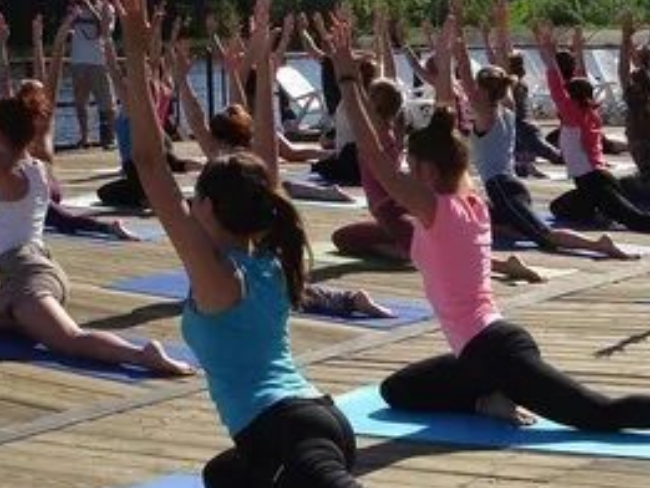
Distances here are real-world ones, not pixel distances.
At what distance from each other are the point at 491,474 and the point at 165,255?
16.9 ft

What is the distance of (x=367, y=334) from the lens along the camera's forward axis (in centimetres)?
814

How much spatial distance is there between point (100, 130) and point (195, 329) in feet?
43.4

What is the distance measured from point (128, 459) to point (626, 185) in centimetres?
741

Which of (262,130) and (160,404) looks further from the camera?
(160,404)

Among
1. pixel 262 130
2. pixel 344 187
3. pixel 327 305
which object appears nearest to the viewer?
pixel 262 130

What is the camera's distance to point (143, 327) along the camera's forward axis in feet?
27.1

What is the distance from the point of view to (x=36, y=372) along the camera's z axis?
7.26 metres

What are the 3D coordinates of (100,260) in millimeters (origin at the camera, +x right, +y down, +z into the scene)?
(-1286, 94, 10177)

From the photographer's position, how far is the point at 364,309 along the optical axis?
8.52 meters

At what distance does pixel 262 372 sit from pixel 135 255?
5773 millimetres

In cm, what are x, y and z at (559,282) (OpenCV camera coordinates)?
(130, 21, 956)

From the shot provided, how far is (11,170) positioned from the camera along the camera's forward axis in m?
7.62

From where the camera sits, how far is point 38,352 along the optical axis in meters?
7.63

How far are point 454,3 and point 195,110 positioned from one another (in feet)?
8.04

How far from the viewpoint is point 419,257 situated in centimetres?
583

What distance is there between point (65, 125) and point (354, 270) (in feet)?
41.9

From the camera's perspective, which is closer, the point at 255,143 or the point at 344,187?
the point at 255,143

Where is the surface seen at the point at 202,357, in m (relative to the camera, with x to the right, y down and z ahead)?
(-0.32, 0.30, 4.67)

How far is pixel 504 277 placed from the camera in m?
9.70

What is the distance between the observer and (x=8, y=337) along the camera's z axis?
784cm

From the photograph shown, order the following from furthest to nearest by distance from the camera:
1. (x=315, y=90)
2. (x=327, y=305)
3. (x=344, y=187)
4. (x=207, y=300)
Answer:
(x=315, y=90) → (x=344, y=187) → (x=327, y=305) → (x=207, y=300)
